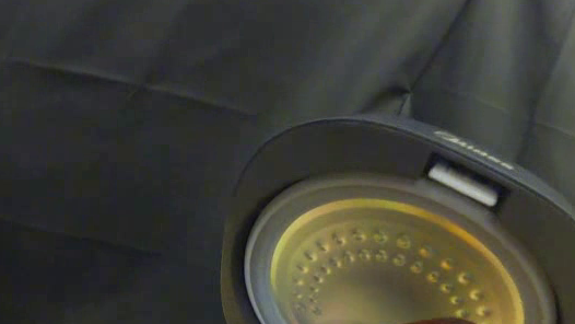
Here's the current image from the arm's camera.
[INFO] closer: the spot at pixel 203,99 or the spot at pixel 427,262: spot at pixel 427,262
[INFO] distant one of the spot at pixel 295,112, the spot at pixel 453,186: spot at pixel 295,112
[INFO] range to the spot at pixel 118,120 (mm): 629
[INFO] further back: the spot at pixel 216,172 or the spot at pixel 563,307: spot at pixel 216,172
